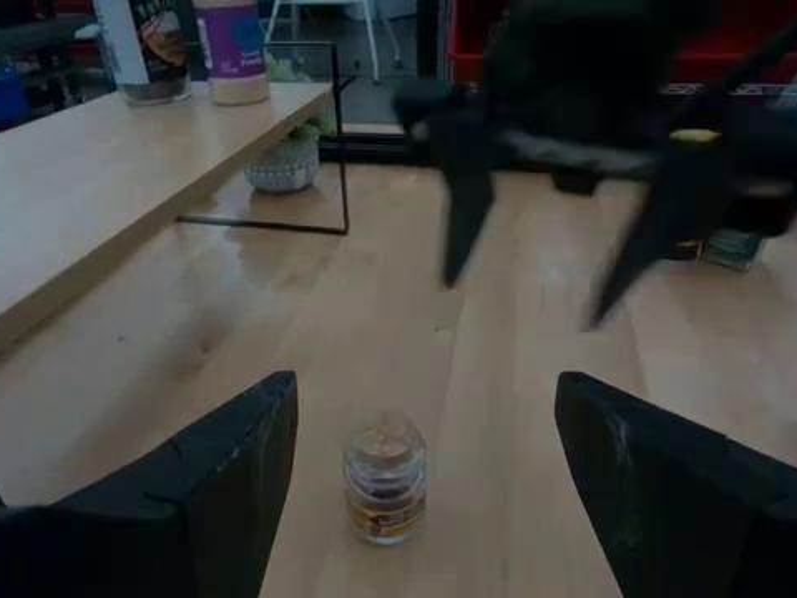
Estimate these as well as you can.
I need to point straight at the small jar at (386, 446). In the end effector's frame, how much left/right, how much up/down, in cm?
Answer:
0.8 centimeters left and 8.7 centimeters down
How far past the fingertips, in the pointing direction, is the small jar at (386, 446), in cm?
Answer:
10.9 centimeters
